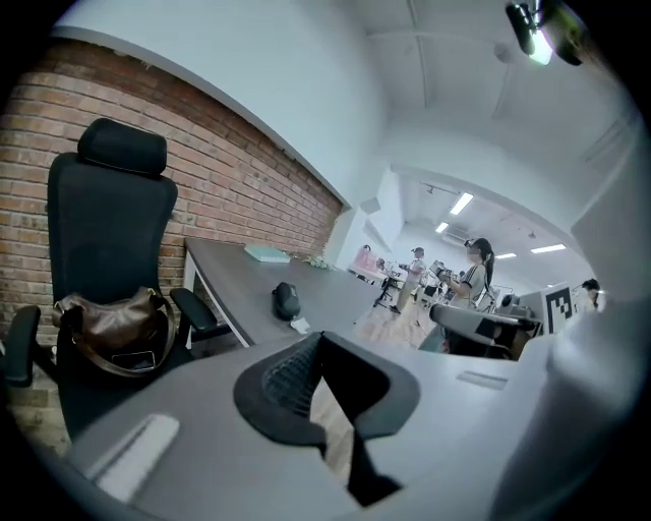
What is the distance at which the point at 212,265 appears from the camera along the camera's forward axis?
0.494 meters

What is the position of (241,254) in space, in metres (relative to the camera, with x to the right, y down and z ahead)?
(-0.413, -0.011, 0.736)

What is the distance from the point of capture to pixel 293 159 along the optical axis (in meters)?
0.966

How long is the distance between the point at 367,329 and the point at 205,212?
232.0 centimetres

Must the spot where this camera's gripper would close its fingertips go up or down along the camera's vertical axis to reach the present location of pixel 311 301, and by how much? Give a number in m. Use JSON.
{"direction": "down", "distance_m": 0.115}

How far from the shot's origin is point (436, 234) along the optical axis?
4.672 meters

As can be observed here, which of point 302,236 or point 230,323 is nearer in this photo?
point 230,323

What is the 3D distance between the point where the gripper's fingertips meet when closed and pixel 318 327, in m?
0.345

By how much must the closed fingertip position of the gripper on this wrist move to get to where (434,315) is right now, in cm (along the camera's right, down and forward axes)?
(12.2, 1.5, 3.7)

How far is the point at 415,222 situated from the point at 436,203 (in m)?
1.500

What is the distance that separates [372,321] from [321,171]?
93.14 inches

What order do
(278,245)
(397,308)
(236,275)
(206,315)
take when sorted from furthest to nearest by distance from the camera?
(397,308)
(278,245)
(236,275)
(206,315)

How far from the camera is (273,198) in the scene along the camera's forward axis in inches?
38.58

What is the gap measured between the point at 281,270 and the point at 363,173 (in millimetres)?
1508

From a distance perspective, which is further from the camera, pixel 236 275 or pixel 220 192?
pixel 220 192

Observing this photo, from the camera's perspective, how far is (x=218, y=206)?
0.707 metres

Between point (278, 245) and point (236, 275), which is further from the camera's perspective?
point (278, 245)

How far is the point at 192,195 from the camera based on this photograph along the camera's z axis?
0.578m

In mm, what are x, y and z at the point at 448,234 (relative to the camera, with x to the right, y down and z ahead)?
(4448, -798, 4502)

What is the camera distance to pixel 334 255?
1766mm

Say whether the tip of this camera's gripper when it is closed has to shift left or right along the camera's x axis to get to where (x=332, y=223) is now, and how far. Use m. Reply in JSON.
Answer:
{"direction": "right", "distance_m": 0.107}

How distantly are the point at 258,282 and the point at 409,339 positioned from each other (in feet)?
8.670

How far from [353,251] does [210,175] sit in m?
1.771

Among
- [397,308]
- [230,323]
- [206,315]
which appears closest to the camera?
[230,323]

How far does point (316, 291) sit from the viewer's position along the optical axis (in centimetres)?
68.7

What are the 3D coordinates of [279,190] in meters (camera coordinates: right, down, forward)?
(-0.295, -0.459, 0.993)

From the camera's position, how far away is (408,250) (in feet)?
16.540
